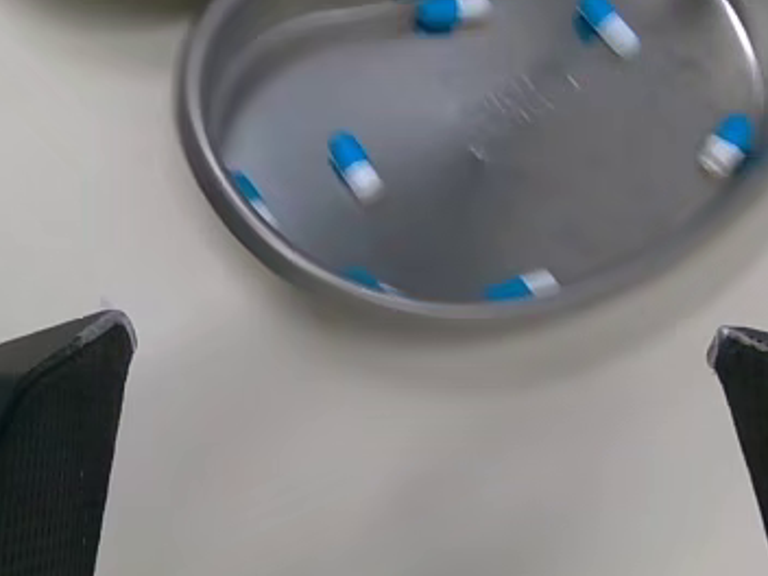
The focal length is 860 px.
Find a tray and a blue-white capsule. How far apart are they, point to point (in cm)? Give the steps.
Tray: pixel (529, 151), depth ≈ 22.7 cm
Blue-white capsule: pixel (596, 16), depth ≈ 24.4 cm
Gap in the image plane ≈ 4.7 cm
Depth gap = 24.4 - 22.7 = 1.7 cm
Distance = √(gap in the image plane² + depth gap²) = √(4.7² + 1.7²) = 5.0 cm
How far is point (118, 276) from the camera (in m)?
0.20
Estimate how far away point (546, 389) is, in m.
0.20
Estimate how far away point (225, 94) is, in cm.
20.9
